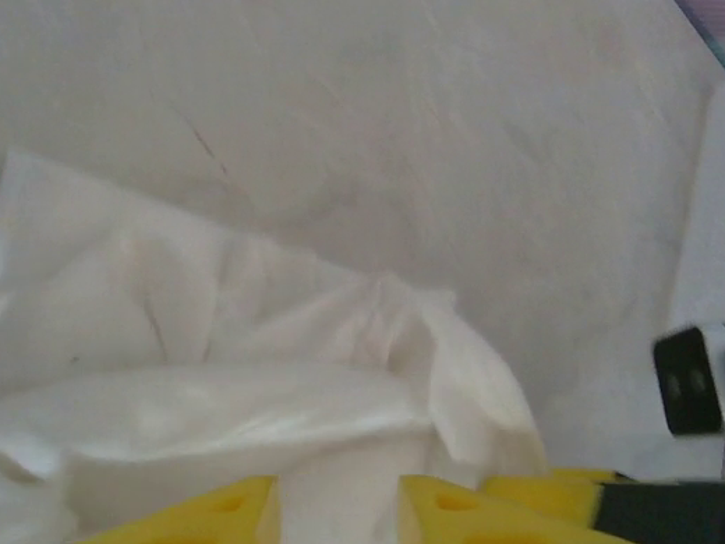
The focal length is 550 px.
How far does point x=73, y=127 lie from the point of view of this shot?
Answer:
6.3 inches
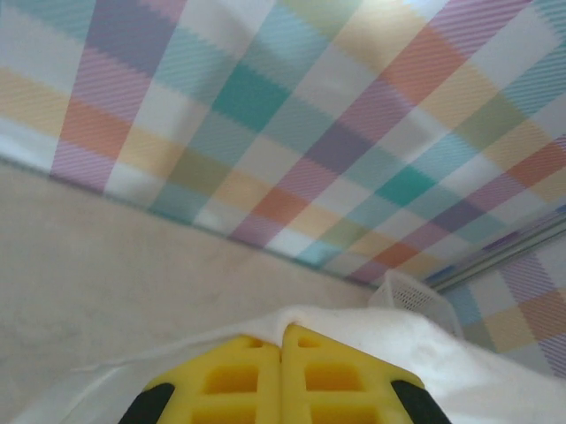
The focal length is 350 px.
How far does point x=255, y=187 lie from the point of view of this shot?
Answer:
25.4 inches
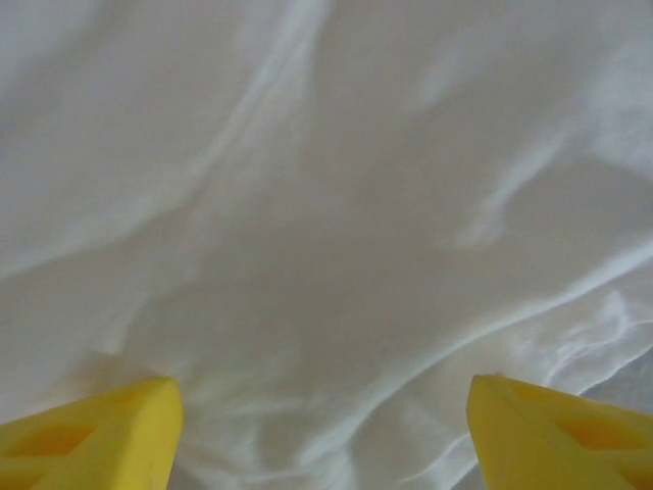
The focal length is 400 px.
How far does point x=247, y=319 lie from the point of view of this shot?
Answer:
4.4 inches
